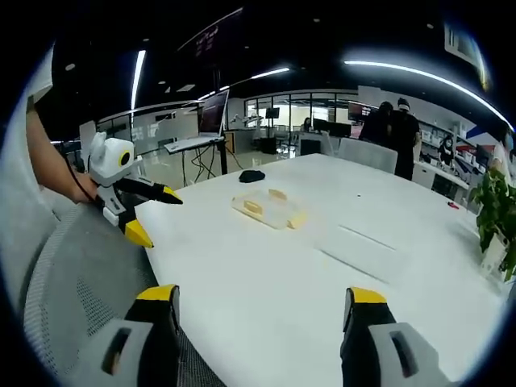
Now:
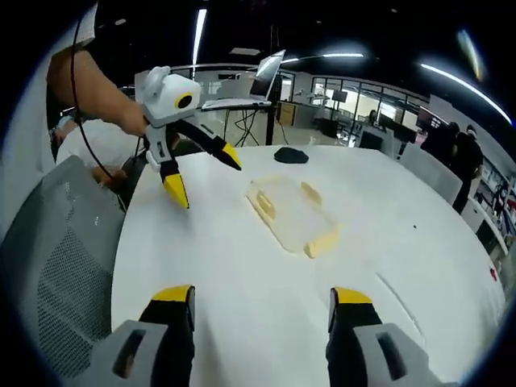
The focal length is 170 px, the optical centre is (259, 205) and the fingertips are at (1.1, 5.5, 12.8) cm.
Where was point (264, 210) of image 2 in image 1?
[253, 211]
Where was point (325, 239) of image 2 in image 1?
[298, 217]
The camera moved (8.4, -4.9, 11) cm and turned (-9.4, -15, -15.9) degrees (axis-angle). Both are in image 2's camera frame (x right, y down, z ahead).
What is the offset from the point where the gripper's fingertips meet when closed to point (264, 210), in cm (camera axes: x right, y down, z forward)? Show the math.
Match in image 1: (253, 211)
Lens distortion: small
With the camera's turn undone = (253, 211) rotated by (9.4, 15, 15.9) degrees = (300, 187)
Disparity in x = 300 - 264 = 36 px
Pixels from centre = 300 - 259 = 41 px
Depth = (focal length * move right - pixels from centre * move ahead) / disparity = (170 * 8.4 - 41 * 11) / 36 = (1428 - 451) / 36 = 977 / 36 = 27.1 cm
Right of the camera = (x - centre x) * depth / focal length = (264 - 259) * 27.1 / 170 = 0.8 cm
Down from the camera = (y - centre y) * depth / focal length = (210 - 205) * 27.1 / 170 = 0.8 cm
From the fingertips = (right, down, depth) - fingertips = (0.8, 0.8, 27.1) - (1.1, 5.5, 12.8) = (-0.3, -4.7, 14.3) cm
If I closed now, would that point be between the fingertips? no
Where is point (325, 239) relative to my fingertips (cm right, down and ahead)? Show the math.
Match in image 1: (298, 217)
Lens distortion: too large to triangulate
Depth by eye: about 24.6 cm
Right of the camera: about 10.2 cm
Down from the camera: about 5.2 cm
From the fingertips = (right, down, depth) - fingertips = (10.2, 5.2, 24.6) - (1.1, 5.5, 12.8) = (9.1, -0.3, 11.8) cm
If I closed now, would that point be between the fingertips? no
